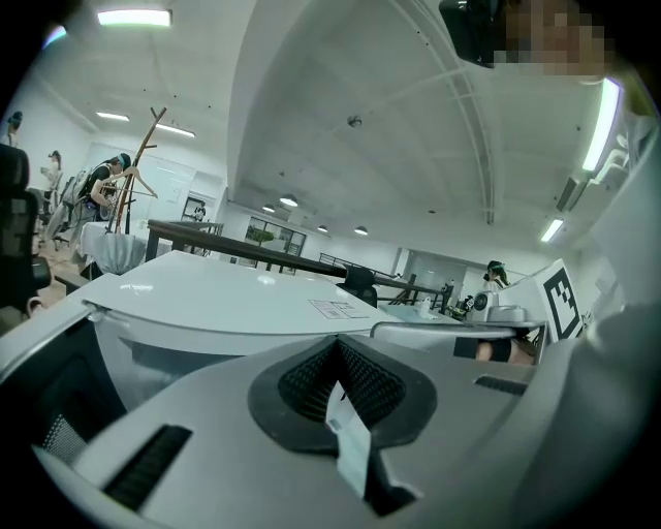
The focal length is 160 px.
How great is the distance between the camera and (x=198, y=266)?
0.23m

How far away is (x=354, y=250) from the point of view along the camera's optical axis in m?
5.54

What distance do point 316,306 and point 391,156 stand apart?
10.858 ft

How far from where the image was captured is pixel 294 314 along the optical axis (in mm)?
192

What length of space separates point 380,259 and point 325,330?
524.2cm

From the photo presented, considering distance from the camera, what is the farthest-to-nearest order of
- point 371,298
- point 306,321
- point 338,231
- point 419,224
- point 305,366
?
point 338,231 > point 419,224 > point 371,298 > point 306,321 > point 305,366

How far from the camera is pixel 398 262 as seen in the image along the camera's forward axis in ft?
16.26

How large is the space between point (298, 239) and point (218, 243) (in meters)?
5.20

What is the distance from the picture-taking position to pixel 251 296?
0.661ft

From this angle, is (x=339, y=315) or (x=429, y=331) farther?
(x=339, y=315)

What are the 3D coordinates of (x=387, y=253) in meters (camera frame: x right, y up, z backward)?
(1.870, 0.247, -5.084)

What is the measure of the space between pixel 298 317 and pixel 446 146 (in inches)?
125.25

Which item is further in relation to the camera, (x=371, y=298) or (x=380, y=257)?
(x=380, y=257)

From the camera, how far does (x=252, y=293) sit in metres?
0.21

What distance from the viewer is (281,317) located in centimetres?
17.3

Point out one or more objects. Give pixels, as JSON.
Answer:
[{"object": "thin white strip", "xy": [346, 439]}]

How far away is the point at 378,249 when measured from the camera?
17.176 ft

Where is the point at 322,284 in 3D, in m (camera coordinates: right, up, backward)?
(-0.025, -0.063, -0.411)
